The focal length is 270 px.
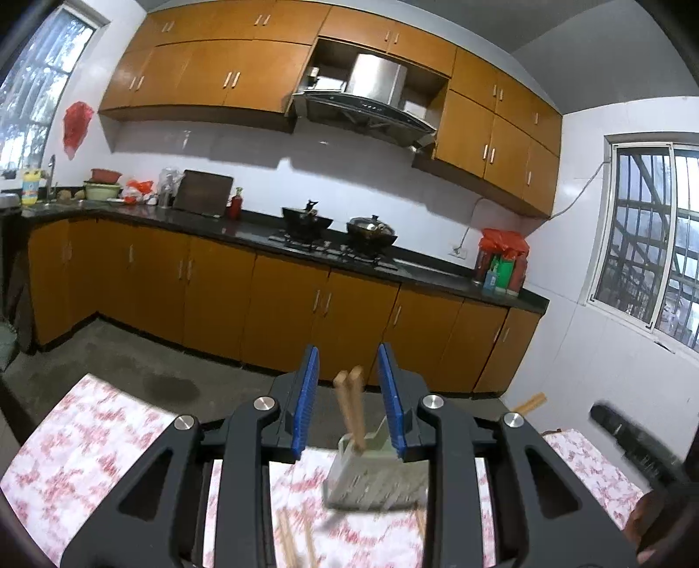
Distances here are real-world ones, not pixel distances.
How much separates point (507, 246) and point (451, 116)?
3.423 feet

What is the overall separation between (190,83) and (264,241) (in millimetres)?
1225

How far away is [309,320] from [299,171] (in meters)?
1.028

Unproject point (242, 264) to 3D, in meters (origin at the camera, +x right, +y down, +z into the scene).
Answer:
(-0.537, -0.100, 1.291)

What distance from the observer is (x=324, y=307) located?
1404 mm

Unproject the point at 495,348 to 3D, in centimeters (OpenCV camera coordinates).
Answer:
(100.6, 43.9, 161.4)

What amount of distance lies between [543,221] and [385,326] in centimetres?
158.6

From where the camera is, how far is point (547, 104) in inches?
54.93

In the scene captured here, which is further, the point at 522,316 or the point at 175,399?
the point at 522,316

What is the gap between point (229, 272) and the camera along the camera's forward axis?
4.246 feet

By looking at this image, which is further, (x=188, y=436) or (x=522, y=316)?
(x=522, y=316)

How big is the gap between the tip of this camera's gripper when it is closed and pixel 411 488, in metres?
0.283

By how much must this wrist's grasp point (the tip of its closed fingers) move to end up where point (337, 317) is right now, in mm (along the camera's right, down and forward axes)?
(-60, 144, 1297)

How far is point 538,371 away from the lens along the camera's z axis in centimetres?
150.4

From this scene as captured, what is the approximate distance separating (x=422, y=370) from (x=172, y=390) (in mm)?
1451

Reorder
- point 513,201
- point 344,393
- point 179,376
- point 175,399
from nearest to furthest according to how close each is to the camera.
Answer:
point 344,393 < point 175,399 < point 179,376 < point 513,201

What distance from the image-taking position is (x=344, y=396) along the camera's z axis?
18.4cm

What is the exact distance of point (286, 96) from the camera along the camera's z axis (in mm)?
1262

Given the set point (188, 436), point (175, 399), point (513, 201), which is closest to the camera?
point (188, 436)

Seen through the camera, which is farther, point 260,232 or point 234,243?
point 260,232

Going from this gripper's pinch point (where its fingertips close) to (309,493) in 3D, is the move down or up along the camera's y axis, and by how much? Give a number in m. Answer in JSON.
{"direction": "down", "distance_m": 0.254}

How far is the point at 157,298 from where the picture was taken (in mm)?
1277

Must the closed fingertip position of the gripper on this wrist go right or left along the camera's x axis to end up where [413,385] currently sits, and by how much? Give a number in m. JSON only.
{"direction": "right", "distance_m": 0.025}

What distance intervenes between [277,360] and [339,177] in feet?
4.149

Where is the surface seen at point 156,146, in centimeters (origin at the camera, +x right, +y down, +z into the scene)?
(-151.8, -108.2, 151.8)

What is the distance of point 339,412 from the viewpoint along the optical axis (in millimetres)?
1359

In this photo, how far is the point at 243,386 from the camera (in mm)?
1337
